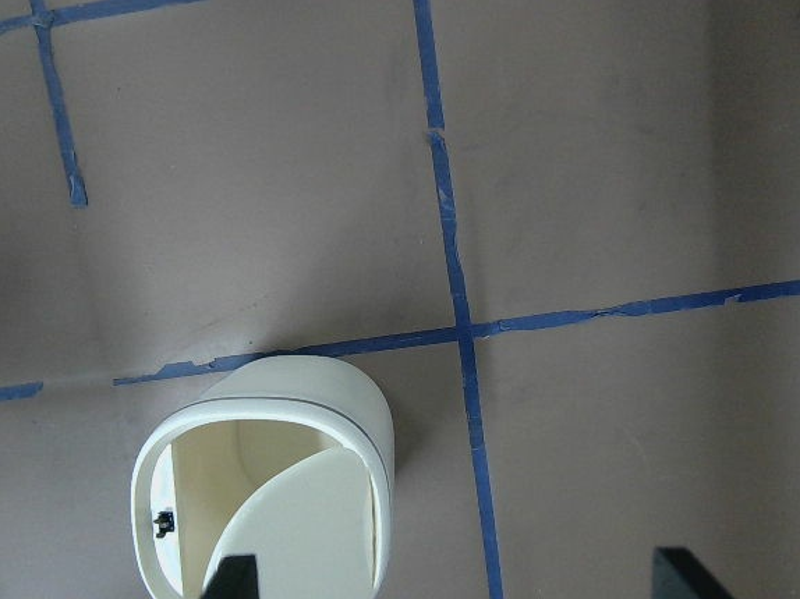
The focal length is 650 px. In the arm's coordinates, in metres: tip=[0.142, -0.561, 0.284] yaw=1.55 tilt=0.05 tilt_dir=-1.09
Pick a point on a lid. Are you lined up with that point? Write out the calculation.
Lid: at (305, 524)
Going straight down, the gripper lands at: (439, 360)
Offset right in the image ≈ -0.060 m
Offset up in the image ≈ -0.040 m
Image right, in the arm's axes = (cos(yaw), sin(yaw)) = (cos(1.55), sin(1.55)) = (0.021, 1.000)
Image up, in the arm's axes = (-sin(yaw), cos(yaw)) = (-1.000, 0.021)
Move = offset right * image right + offset up * image up = -0.060 * (0.021, 1.000) + (-0.040) * (-1.000, 0.021) = (0.039, -0.061) m
Goal = tip + move = (0.142, -0.561) + (0.039, -0.061) = (0.181, -0.622) m
Distance to move = sqrt(0.039^2 + (-0.061)^2) = 0.072 m
Lined up (within 0.02 m)? 0.072 >= 0.02, so no
